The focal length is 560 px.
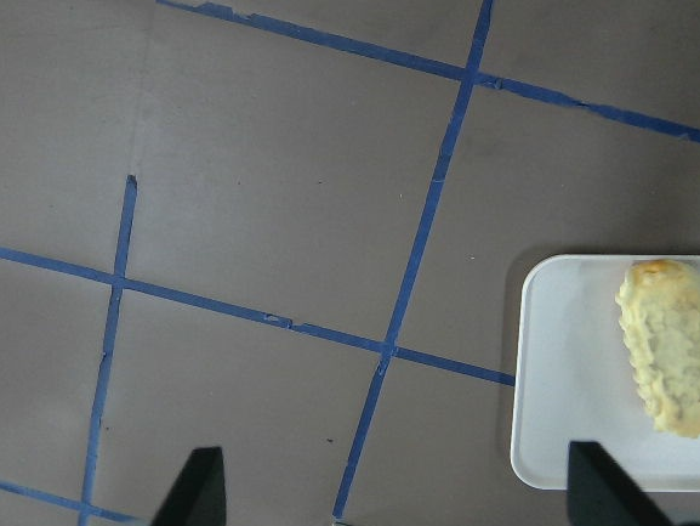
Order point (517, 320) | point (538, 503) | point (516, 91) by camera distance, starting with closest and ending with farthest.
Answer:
point (516, 91) < point (517, 320) < point (538, 503)

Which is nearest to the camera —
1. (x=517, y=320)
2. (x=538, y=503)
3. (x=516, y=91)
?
(x=516, y=91)

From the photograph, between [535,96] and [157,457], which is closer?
[535,96]

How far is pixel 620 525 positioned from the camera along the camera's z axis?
117 mm

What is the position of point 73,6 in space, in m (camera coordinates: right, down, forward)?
(-0.217, -0.201, 0.438)

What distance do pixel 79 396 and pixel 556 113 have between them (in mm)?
487

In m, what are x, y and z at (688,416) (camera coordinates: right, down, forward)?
(0.273, 0.123, 0.455)

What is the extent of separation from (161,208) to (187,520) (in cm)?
39.5

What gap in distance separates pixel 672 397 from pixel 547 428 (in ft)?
0.348

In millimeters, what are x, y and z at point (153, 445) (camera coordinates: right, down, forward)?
(-186, 172, 537)

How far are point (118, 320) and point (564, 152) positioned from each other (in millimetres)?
407

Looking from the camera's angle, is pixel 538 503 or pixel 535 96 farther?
pixel 538 503

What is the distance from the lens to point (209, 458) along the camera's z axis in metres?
0.139

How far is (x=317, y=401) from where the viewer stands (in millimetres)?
515

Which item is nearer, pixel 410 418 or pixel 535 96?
pixel 535 96

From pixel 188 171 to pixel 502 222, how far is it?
0.862 feet

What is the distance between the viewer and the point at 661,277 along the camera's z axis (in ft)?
1.422

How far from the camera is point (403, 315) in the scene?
489 millimetres

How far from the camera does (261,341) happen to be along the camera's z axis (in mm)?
503

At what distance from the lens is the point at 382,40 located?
43.2cm

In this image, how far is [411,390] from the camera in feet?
1.664

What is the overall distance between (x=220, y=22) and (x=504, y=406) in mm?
401

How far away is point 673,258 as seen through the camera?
457mm
